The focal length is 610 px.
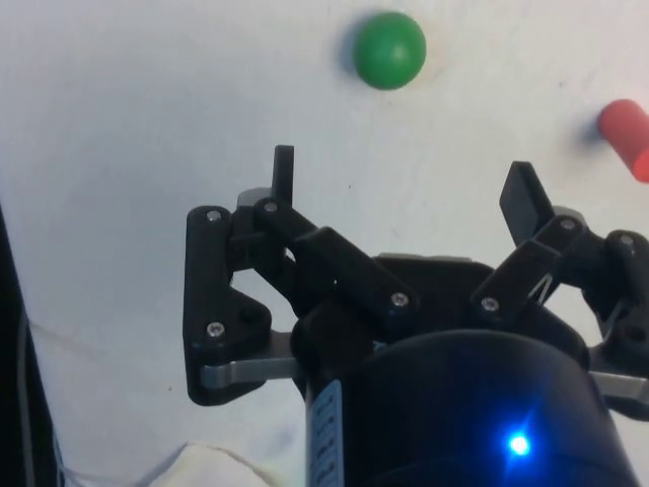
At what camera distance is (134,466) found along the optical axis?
2.245ft

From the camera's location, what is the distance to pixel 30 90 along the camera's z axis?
409 mm

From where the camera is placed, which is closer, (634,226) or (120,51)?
(120,51)

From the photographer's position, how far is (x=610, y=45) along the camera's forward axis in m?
0.391

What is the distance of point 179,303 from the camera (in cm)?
53.1

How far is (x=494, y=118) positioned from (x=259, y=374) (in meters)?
0.327

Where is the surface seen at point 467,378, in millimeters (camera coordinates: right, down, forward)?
(25, 22, 111)

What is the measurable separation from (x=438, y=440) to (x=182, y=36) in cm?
34.7

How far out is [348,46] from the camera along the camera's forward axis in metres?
0.390

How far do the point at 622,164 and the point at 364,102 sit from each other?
0.193m

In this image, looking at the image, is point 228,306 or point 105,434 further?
point 105,434

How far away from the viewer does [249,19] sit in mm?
379

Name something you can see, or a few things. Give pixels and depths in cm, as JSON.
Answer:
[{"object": "green ball", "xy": [389, 50], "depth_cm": 35.4}]

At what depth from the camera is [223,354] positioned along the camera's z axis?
14.2 cm

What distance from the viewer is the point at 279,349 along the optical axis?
14.9 cm

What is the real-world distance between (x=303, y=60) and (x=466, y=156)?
0.135m

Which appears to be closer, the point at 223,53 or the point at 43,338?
the point at 223,53

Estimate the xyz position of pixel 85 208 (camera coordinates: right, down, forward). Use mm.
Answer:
(-182, -35, 468)
